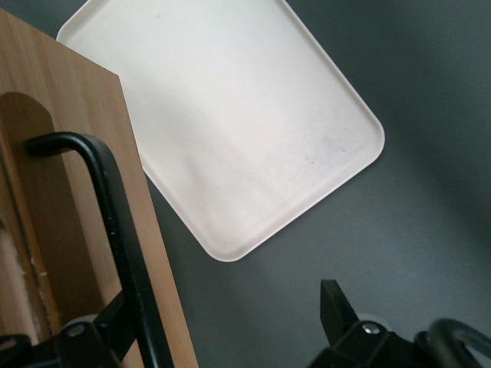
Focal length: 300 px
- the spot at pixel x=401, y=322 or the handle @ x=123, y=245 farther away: the spot at pixel x=401, y=322
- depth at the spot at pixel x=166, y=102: 38.9 centimeters
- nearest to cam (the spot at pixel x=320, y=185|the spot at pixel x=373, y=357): the spot at pixel x=373, y=357
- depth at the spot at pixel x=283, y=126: 37.5 centimeters
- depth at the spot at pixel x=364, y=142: 36.5 centimeters
